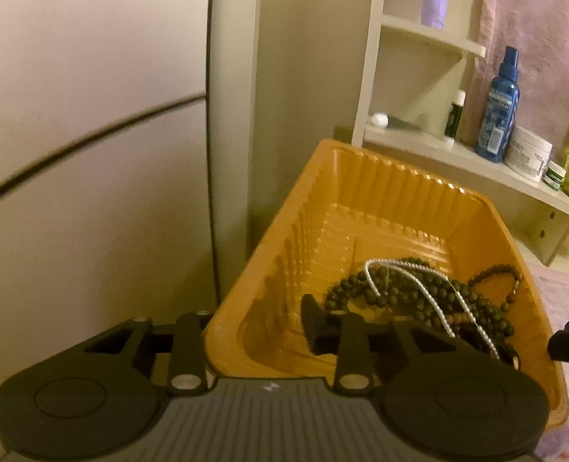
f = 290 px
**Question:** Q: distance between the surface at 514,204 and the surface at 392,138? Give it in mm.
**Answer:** Approximately 263 mm

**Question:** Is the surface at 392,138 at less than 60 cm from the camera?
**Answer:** Yes

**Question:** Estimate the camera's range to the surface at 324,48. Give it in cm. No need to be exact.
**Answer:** Approximately 33 cm

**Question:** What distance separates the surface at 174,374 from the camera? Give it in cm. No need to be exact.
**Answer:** Approximately 6 cm

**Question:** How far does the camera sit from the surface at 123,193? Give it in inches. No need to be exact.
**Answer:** Approximately 11 in

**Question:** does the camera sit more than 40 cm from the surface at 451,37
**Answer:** No

